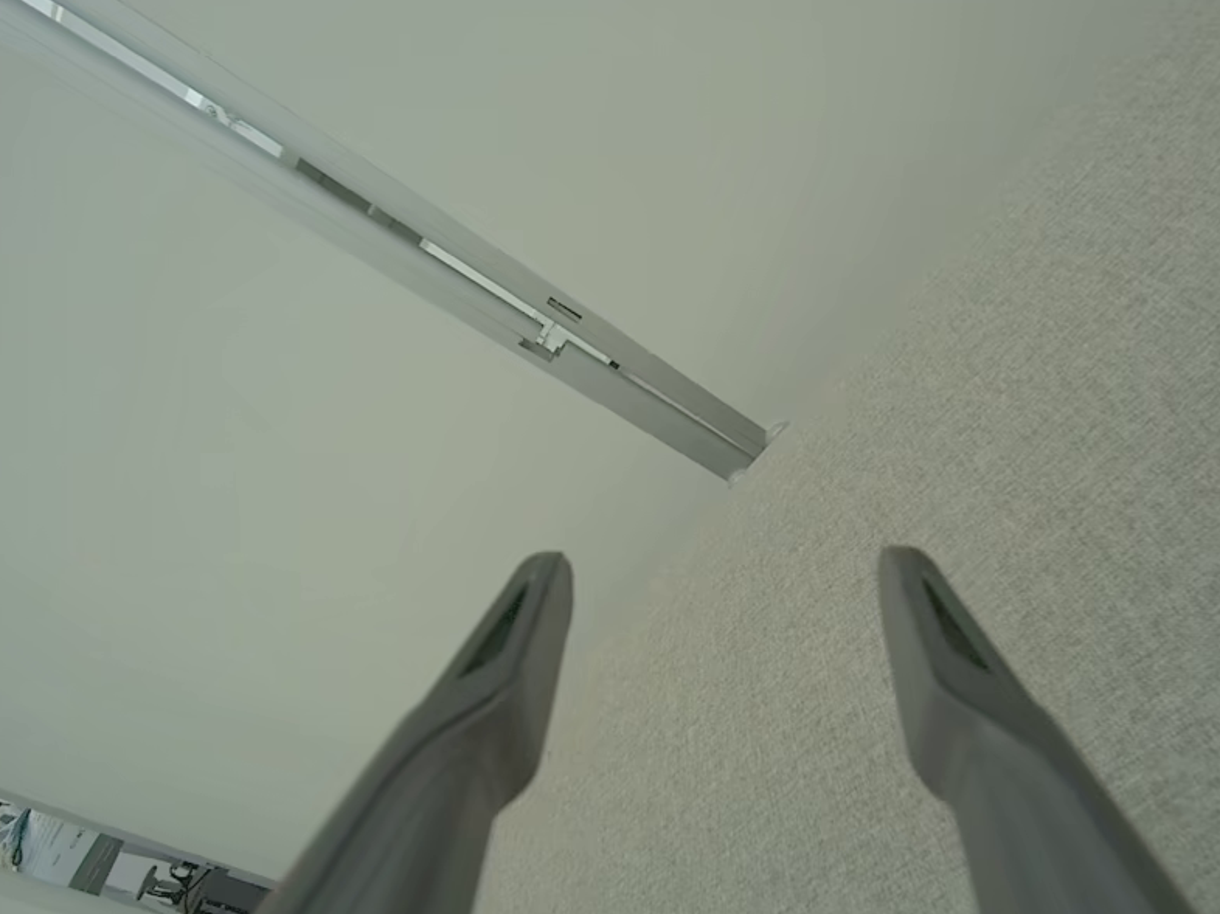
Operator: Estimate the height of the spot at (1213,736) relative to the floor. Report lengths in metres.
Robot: About 0.000m.
